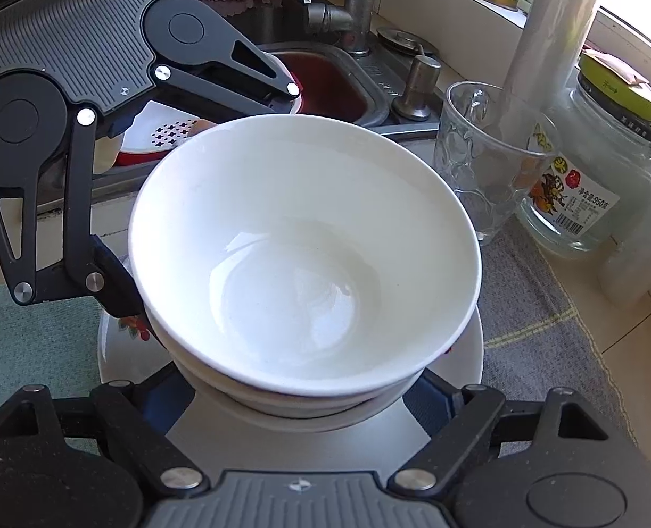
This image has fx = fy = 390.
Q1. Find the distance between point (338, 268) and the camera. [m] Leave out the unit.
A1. 0.146

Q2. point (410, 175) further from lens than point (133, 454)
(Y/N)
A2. Y

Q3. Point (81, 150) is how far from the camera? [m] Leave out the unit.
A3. 0.122

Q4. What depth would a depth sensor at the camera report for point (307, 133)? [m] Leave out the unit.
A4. 0.141

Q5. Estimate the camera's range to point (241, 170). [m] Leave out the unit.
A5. 0.137

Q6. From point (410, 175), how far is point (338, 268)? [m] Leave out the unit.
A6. 0.043

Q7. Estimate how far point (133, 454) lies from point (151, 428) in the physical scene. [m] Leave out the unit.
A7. 0.009

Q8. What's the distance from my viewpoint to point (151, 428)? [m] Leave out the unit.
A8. 0.069

